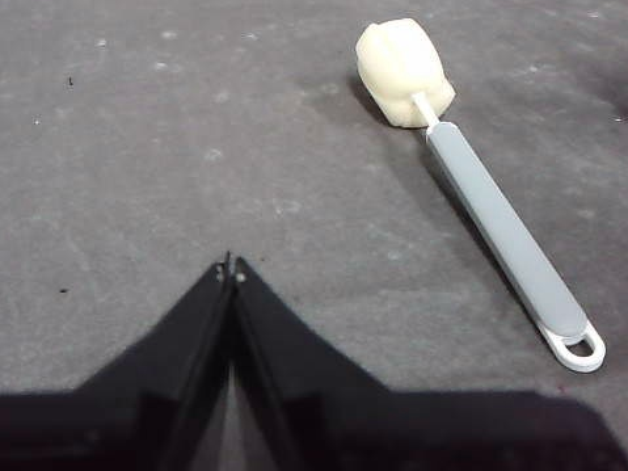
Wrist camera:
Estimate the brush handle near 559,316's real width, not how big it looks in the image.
1.9 centimetres.
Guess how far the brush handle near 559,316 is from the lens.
25.6 centimetres.
